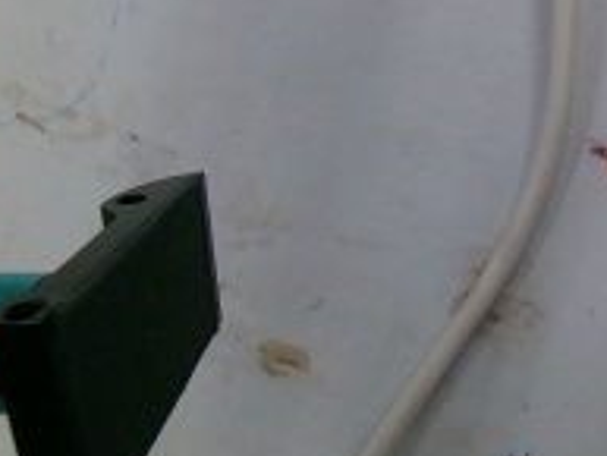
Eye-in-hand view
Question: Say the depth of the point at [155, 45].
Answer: Around 21.2 centimeters.

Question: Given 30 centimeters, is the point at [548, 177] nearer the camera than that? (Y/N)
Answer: Y.

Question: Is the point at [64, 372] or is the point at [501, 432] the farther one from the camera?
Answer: The point at [501, 432].

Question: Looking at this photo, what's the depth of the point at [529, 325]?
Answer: Around 19.2 centimeters.

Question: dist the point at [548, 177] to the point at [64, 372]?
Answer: Around 14.5 centimeters.

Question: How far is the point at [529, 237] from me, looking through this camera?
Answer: Around 18.7 centimeters.

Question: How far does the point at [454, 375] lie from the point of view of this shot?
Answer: Around 20.0 centimeters.

